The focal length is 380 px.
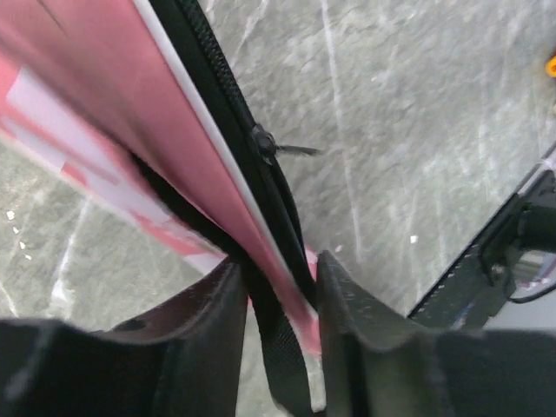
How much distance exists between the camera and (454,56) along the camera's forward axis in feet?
1.378

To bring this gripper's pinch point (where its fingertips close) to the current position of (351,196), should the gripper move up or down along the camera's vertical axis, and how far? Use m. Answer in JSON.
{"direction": "up", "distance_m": 0.030}

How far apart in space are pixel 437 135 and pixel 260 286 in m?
0.354

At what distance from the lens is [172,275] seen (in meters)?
0.297

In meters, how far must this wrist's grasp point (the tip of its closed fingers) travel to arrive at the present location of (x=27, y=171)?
0.193

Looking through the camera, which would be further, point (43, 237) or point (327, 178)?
point (327, 178)

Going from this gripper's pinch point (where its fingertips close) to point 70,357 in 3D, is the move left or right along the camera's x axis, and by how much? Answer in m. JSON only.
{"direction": "left", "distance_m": 0.022}

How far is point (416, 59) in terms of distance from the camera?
393mm

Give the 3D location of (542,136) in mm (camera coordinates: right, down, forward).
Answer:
(391, -106, 528)

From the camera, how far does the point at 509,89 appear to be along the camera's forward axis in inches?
18.73

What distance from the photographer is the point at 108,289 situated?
276mm

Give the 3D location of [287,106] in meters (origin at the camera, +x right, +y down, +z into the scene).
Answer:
(0.008, -0.089, 0.327)

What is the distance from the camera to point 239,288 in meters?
0.104

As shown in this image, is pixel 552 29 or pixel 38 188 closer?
pixel 38 188

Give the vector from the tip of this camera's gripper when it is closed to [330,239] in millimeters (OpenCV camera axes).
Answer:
(49, 12, 217)

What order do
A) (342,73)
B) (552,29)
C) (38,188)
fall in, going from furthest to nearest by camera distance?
1. (552,29)
2. (342,73)
3. (38,188)

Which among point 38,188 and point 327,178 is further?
point 327,178

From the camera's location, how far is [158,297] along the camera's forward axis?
294 millimetres

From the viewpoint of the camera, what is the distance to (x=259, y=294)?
0.480 ft

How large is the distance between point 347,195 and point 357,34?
154 mm

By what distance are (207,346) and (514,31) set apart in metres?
0.572

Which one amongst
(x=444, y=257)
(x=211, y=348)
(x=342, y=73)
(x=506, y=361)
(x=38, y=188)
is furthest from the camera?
(x=444, y=257)

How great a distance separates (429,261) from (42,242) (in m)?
0.386

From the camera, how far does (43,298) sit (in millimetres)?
258

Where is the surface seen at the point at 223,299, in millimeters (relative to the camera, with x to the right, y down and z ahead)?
(-13, 23, 95)

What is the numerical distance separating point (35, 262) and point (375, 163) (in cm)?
30.2
